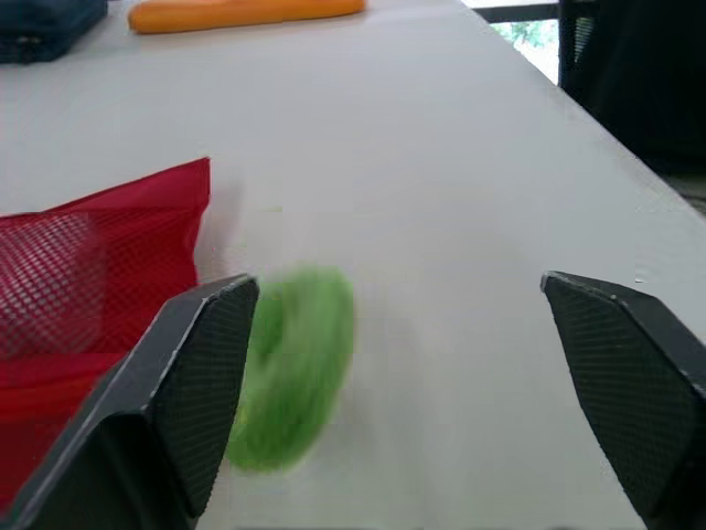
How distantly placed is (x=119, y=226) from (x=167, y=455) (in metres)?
0.184

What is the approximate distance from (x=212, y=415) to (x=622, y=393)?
0.228 feet

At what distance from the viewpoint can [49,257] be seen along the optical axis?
19.9 cm

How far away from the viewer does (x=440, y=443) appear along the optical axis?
153 millimetres

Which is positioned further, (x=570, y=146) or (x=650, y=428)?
(x=570, y=146)

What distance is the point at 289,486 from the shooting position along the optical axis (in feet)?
0.473

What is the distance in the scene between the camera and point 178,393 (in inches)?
2.43

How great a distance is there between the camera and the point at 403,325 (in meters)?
0.190

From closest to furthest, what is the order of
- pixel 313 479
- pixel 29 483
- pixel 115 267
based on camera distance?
pixel 29 483 < pixel 313 479 < pixel 115 267

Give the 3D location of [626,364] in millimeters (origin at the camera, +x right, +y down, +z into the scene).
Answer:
(45, 16, 71)

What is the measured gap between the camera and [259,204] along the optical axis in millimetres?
261

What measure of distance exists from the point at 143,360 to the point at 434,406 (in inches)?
4.92

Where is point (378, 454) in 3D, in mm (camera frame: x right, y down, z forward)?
(8, 66, 152)

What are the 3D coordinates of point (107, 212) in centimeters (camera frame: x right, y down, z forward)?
(-12.6, -2.7, 21.7)

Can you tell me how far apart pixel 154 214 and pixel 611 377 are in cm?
21.3

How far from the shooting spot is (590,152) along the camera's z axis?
0.941 ft

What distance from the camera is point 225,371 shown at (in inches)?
3.15

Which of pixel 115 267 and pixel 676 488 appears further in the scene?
pixel 115 267

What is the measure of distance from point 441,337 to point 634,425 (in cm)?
11.6

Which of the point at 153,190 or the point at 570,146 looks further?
the point at 570,146

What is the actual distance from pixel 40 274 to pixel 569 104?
367mm

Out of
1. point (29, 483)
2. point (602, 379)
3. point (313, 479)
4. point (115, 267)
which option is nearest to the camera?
point (29, 483)

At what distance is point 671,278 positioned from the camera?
0.203 m
